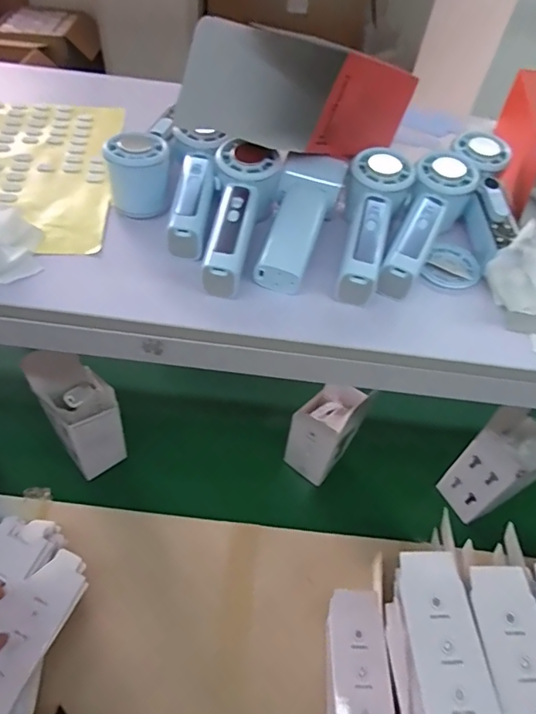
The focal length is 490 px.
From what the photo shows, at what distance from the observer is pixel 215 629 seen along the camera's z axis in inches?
25.97

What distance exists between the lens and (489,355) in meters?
0.408

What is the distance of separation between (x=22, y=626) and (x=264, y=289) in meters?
0.502

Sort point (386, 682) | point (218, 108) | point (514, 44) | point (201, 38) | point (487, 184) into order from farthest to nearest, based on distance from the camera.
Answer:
1. point (514, 44)
2. point (386, 682)
3. point (487, 184)
4. point (218, 108)
5. point (201, 38)

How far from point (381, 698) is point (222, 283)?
526mm

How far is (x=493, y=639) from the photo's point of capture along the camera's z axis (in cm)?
50.8

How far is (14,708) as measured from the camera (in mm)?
552

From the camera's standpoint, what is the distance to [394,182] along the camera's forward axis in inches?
16.93

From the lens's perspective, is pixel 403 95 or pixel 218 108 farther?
pixel 403 95

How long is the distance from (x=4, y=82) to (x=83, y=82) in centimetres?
9.8

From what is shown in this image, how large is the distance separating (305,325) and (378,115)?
0.224 m

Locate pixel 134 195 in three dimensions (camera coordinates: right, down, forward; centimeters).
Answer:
(-12.4, -14.9, 44.0)

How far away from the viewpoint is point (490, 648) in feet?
1.650

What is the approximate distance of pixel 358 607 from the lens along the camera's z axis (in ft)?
2.077

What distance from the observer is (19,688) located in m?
0.558

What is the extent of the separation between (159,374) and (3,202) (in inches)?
15.11

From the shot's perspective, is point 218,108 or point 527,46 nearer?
point 218,108

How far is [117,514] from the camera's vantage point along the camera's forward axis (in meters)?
0.740

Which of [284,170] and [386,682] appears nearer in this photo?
[284,170]

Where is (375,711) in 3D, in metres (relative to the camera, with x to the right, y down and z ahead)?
(0.124, 0.408, 0.579)

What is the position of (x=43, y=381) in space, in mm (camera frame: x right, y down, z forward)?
(-306, 33, 655)

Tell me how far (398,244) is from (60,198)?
32.0 centimetres

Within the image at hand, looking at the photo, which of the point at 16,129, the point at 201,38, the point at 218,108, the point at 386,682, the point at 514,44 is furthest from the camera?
the point at 514,44
